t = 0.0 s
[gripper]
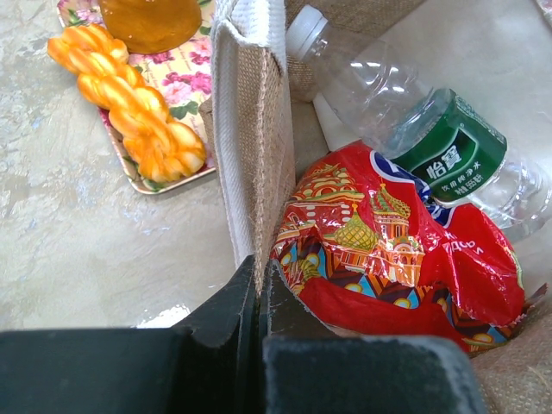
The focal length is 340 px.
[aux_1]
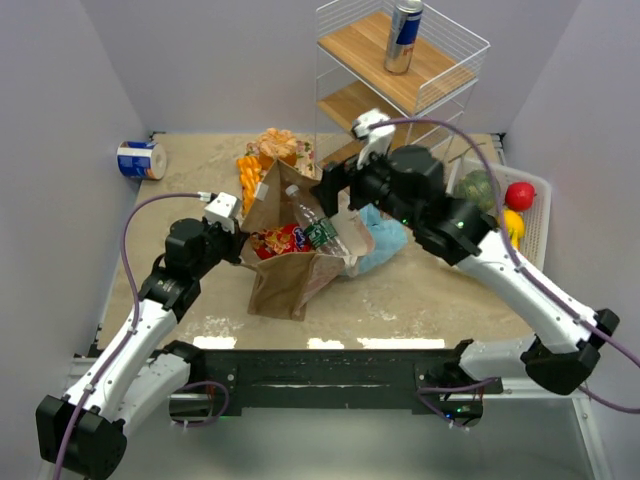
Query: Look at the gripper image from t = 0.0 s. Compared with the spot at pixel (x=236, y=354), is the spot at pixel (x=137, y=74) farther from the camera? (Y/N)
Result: Y.
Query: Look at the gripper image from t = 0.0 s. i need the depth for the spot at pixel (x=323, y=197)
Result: 7.5 inches.
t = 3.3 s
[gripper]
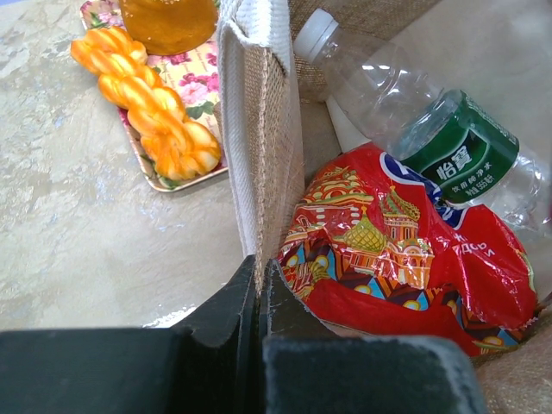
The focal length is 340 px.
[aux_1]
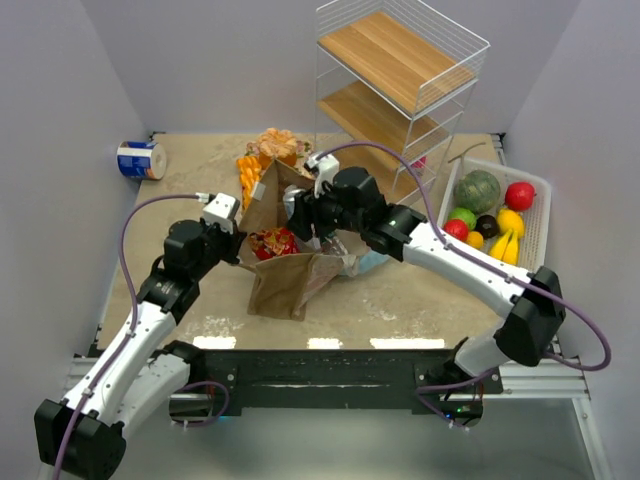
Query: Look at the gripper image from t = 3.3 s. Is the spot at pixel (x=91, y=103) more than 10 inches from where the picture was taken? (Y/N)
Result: Y.
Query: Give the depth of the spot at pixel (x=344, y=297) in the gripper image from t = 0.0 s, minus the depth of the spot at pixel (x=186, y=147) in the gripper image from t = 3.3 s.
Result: -6.4 inches.
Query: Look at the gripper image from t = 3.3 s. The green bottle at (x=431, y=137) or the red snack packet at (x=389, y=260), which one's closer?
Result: The red snack packet.
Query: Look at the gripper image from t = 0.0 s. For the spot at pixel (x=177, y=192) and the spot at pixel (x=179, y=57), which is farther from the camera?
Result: The spot at pixel (x=179, y=57).
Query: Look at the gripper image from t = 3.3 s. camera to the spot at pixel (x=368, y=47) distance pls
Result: 8.9 inches.
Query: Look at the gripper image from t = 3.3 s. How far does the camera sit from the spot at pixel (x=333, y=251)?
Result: 6.9 inches.
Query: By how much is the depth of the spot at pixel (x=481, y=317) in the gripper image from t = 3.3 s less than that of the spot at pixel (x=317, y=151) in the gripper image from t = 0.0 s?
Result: 8.1 inches.
